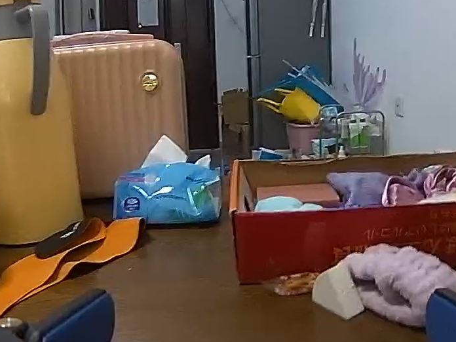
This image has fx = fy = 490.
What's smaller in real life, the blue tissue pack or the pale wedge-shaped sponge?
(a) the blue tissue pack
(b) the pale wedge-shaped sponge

(b) the pale wedge-shaped sponge

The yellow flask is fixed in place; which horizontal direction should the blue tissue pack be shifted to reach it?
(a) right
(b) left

(b) left

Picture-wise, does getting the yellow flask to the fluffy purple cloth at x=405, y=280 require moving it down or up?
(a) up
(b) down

(b) down

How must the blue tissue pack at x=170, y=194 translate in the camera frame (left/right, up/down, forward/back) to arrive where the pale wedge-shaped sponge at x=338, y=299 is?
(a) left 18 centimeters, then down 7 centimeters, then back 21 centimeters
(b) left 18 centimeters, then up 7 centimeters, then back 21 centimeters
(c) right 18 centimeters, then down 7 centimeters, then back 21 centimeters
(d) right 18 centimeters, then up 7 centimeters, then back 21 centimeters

(c) right 18 centimeters, then down 7 centimeters, then back 21 centimeters

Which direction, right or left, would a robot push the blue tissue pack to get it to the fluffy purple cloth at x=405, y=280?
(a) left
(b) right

(b) right

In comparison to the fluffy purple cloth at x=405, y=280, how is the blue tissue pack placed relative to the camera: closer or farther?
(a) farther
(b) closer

(a) farther

